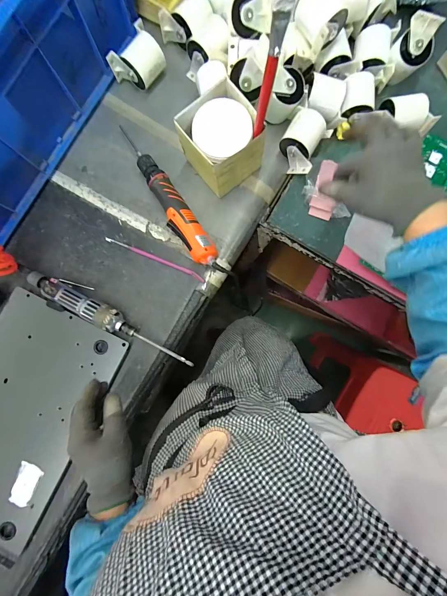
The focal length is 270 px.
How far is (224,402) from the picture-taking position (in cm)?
35.9

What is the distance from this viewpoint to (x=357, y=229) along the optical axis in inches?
18.28

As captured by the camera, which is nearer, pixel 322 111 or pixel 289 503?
pixel 289 503

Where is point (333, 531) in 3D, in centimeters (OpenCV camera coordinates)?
(6.6, 13.9, 15.9)

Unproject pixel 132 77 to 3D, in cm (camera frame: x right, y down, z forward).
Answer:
(-17.4, -42.0, 50.8)

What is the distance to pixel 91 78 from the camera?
1.647 feet

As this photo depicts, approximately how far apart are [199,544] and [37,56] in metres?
0.624

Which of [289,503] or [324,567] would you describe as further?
[289,503]

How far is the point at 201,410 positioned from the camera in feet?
1.201

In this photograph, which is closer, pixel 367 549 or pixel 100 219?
pixel 367 549

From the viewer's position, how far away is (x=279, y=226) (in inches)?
20.09

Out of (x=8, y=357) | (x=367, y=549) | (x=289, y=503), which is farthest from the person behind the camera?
(x=8, y=357)

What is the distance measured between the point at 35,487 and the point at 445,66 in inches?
44.00

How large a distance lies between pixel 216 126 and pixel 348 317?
0.713 meters

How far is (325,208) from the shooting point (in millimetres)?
506

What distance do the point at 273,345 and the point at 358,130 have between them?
360 mm

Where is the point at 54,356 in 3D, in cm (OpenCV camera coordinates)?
(-31.6, 10.9, 49.8)

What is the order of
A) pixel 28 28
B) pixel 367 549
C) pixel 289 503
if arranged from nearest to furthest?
pixel 367 549 < pixel 289 503 < pixel 28 28

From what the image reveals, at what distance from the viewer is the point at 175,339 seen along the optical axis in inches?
19.40

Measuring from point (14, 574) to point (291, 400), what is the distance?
23.22 inches

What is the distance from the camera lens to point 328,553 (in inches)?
6.01

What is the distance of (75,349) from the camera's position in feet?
1.586

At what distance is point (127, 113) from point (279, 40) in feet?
1.181
